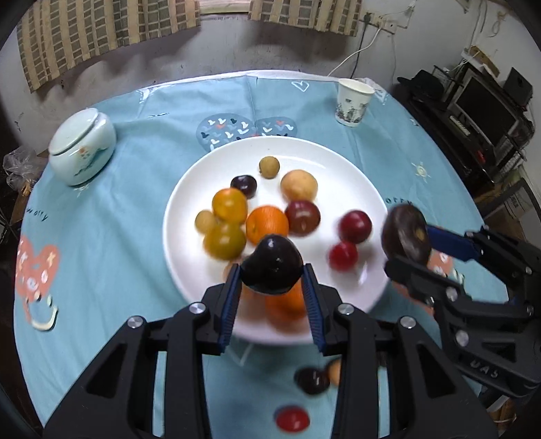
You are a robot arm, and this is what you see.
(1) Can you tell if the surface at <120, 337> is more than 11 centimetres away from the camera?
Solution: no
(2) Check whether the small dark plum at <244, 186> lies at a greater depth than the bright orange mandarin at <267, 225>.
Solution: yes
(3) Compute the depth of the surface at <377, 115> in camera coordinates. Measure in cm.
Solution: 40.0 centimetres
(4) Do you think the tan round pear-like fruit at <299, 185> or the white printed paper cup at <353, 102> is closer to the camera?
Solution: the tan round pear-like fruit
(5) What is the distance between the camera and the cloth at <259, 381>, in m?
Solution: 0.160 metres
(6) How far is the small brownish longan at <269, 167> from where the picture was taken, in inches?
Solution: 10.2 inches
